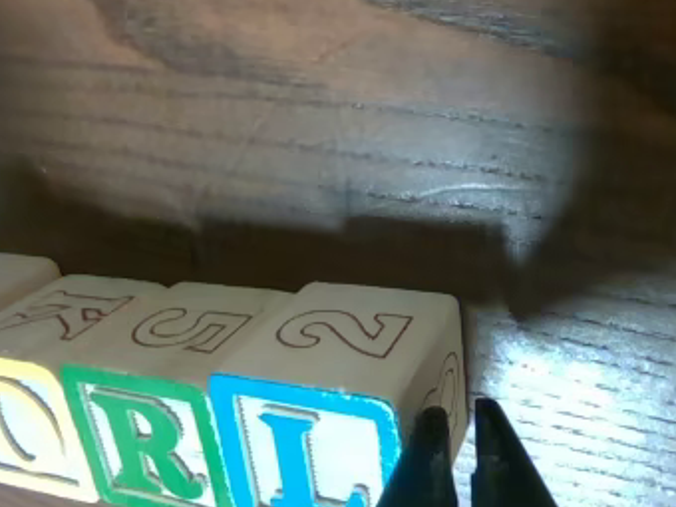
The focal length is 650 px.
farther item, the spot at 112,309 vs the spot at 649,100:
the spot at 112,309
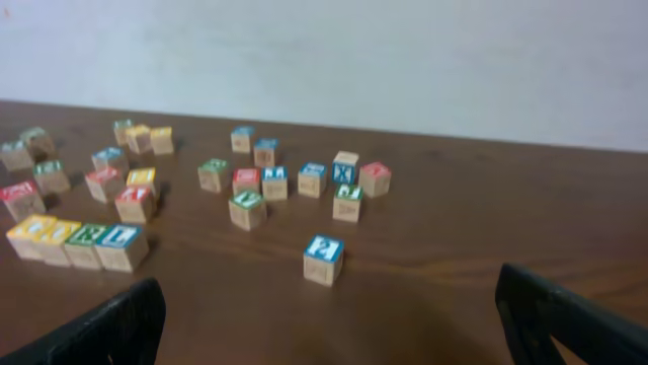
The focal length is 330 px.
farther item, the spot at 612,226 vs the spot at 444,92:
the spot at 444,92
